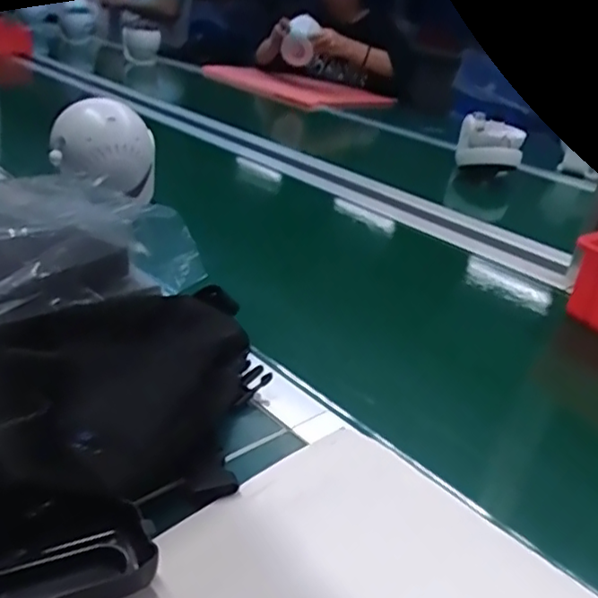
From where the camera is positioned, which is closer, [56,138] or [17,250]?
[17,250]

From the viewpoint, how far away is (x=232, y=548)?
33.8 cm

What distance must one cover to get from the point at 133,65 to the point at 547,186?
1.15 metres

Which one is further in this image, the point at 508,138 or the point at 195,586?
the point at 508,138

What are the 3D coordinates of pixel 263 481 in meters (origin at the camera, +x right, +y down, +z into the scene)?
(-0.022, 0.113, 0.382)

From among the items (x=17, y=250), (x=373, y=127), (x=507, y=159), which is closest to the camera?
(x=17, y=250)

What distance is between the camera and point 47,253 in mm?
414

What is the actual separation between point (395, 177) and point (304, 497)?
1.63 meters

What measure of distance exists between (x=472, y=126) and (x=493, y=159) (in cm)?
10.7

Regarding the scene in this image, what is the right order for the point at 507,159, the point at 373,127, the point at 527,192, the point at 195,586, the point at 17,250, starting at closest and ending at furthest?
the point at 195,586, the point at 17,250, the point at 507,159, the point at 527,192, the point at 373,127

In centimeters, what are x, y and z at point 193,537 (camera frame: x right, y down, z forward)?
(-5.8, 13.1, 33.7)

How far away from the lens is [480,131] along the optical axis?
3.751 feet

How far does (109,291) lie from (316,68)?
4.991ft

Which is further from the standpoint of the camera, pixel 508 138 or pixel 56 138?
pixel 508 138

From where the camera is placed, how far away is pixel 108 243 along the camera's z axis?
17.98 inches

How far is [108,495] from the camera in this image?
12.95 inches

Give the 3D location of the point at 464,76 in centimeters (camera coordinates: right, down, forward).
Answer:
(61.5, -82.4, 230.2)

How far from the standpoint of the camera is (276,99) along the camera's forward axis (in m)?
1.61

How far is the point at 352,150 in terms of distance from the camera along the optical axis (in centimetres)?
175.6

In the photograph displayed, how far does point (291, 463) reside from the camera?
1.311 feet

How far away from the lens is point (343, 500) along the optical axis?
1.249 ft

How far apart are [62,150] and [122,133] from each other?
6.9cm

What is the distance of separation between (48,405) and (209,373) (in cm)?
9.9
